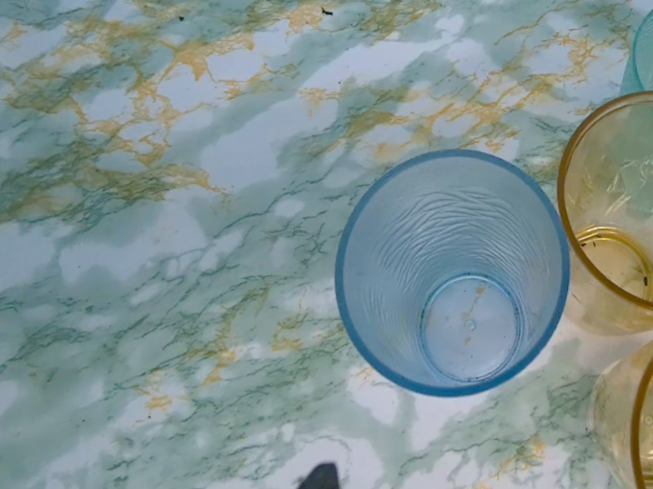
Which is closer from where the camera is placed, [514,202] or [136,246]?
[514,202]

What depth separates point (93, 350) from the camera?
1.261 feet

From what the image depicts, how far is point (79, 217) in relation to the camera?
41.3 centimetres

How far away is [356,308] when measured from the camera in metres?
0.22

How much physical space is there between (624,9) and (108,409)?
1.312 ft

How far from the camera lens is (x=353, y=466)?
32.5 centimetres

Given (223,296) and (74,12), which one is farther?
(74,12)

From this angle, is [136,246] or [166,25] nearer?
[136,246]

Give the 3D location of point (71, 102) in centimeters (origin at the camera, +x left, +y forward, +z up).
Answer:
(16.3, 44.2, 9.4)

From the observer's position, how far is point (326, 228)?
367 millimetres

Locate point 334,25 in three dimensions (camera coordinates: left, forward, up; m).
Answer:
(-0.007, 0.409, 0.149)

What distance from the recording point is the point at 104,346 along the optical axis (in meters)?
0.38

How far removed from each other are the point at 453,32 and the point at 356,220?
8.99 inches

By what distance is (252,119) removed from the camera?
40.3 centimetres

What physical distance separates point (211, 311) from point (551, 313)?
23.3cm

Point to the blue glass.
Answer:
(452,274)

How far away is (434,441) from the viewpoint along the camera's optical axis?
31.5 cm

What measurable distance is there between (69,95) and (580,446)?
394 mm
